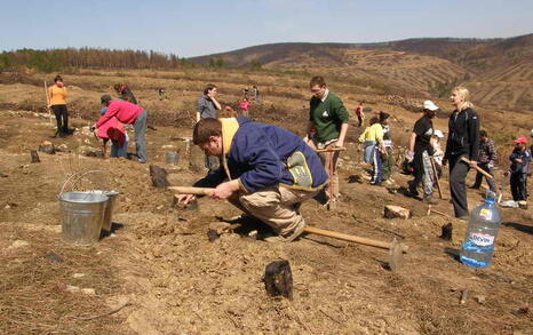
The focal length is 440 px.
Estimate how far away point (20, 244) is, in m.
4.209
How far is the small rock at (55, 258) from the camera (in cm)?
388.7
